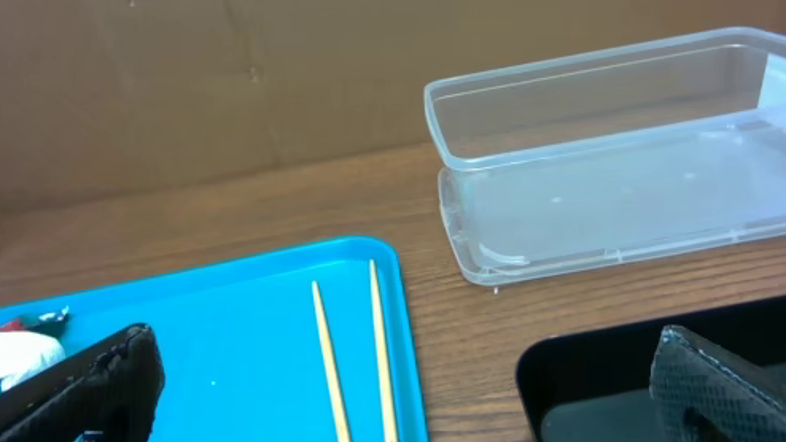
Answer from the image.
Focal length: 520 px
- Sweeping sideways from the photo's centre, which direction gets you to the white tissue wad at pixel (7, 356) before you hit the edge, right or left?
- left
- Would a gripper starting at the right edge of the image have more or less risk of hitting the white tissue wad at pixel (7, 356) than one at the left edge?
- less
